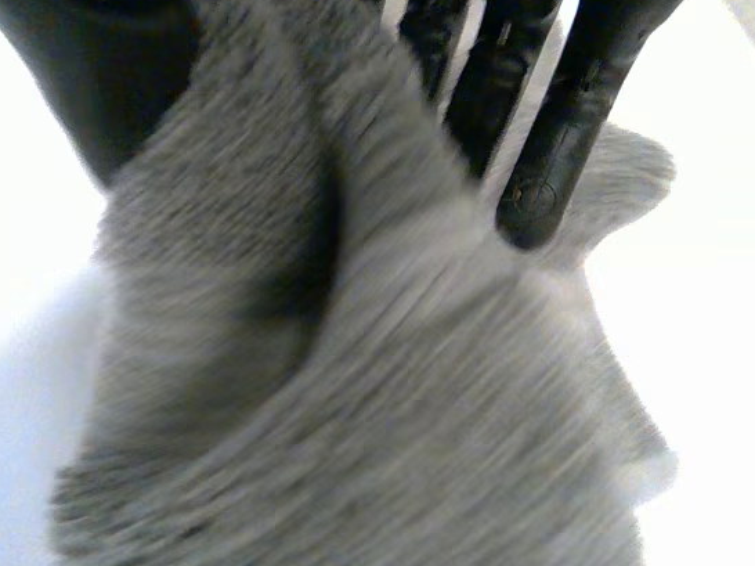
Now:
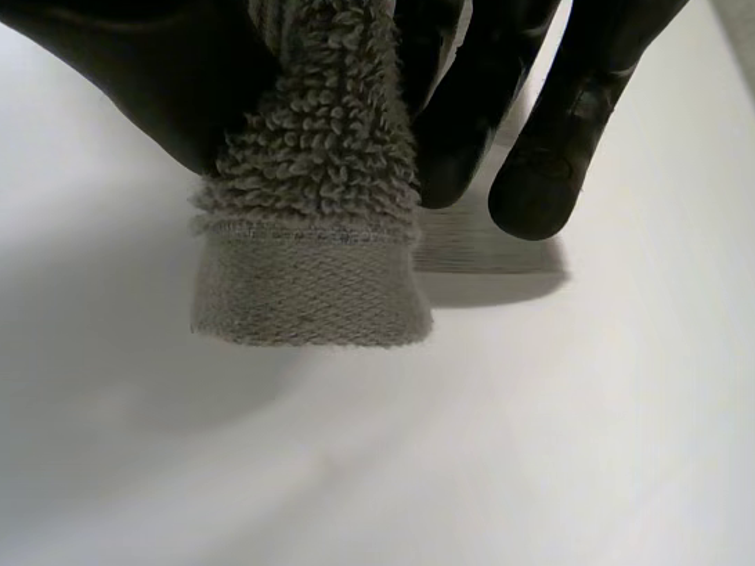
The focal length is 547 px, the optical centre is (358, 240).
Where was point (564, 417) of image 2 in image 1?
out of view
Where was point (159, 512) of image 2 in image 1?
out of view
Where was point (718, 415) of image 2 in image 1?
out of view
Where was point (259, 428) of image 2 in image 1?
out of view
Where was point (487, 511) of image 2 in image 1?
out of view
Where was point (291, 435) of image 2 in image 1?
out of view
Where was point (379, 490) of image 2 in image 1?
out of view
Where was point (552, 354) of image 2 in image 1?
out of view
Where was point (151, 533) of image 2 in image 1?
out of view
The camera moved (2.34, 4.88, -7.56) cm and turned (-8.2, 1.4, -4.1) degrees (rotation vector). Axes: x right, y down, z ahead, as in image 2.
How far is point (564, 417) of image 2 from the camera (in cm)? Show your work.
In image 1: out of view, so can't triangulate
Estimated depth ≈ 30.9 cm
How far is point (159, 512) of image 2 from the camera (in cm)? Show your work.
In image 1: out of view, so can't triangulate
Estimated depth ≈ 18.8 cm
